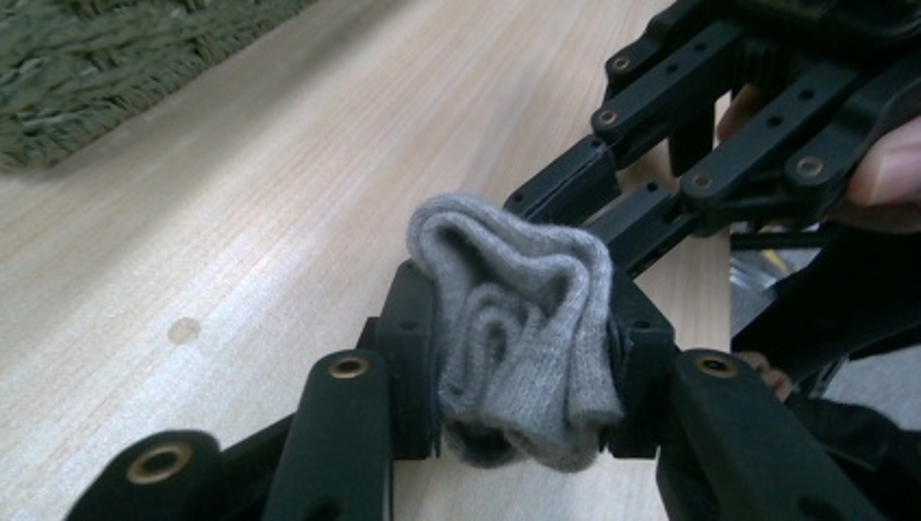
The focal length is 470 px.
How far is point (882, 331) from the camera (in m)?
0.310
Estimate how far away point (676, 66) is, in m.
0.139
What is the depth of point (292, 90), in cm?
15.6
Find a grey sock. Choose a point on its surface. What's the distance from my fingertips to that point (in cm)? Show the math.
Where the fingertips would meet: pixel (501, 291), depth ~ 11.4 cm
Grey sock: pixel (520, 272), depth ~ 9.1 cm
Ahead = object depth - fingertip depth = 9.1 - 11.4 = -2.3 cm
Right of the fingertips ~ 0.2 cm
Down from the fingertips ~ -0.5 cm
Distance = sqrt(ahead**2 + right**2 + down**2) = sqrt((-2.3)**2 + 0.2**2 + (-0.5)**2) = 2.4 cm
